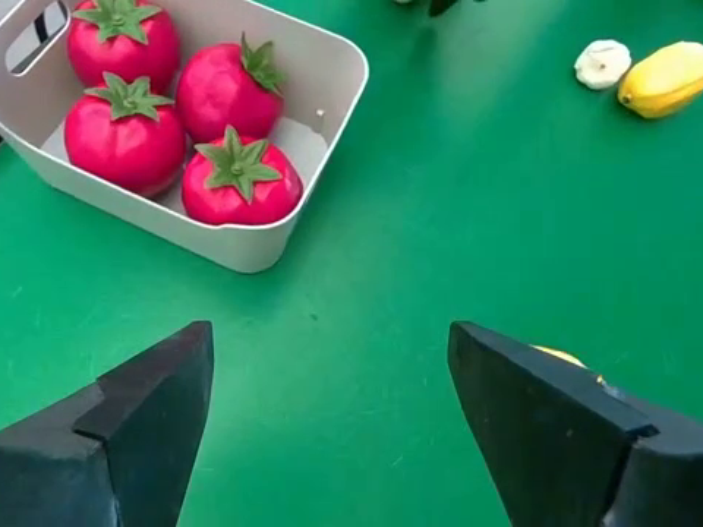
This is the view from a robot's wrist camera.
From where the fingers are now, what move reaches the garlic bulb at pixel (602, 63)? Give all three directions.
Move the gripper 24 cm right, 8 cm up and 31 cm forward.

